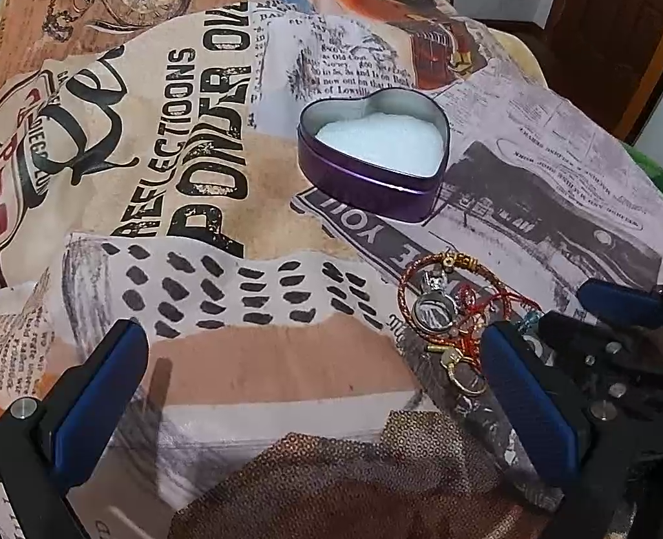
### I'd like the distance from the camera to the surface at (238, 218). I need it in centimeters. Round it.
Around 20cm.

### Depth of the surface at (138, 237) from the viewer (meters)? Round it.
Approximately 0.17m.

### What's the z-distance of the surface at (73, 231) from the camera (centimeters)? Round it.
17cm, roughly.

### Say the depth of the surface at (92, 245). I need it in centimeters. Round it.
It's 16cm away.

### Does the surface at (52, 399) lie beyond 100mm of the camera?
No

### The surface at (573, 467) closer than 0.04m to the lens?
No

